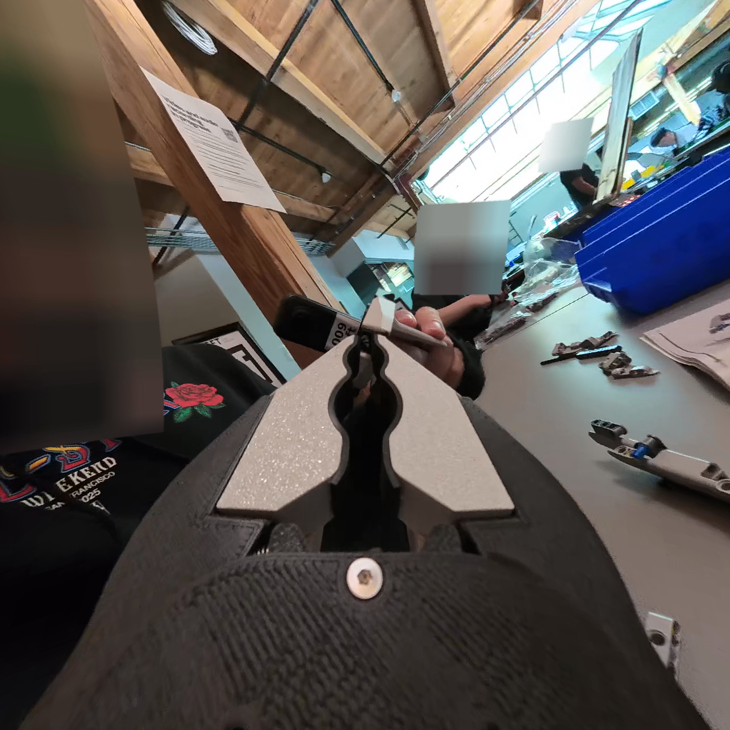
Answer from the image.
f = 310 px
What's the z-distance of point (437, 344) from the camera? 20.5 cm
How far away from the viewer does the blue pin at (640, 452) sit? 17.9 cm
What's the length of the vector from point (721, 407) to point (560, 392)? 15.1 cm
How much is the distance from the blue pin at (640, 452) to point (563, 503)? 16.7 cm
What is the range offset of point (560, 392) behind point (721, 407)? 15.0 cm
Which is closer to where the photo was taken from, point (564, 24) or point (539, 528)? Point (539, 528)
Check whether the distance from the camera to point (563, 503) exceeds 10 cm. No
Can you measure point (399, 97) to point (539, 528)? 496.6 cm
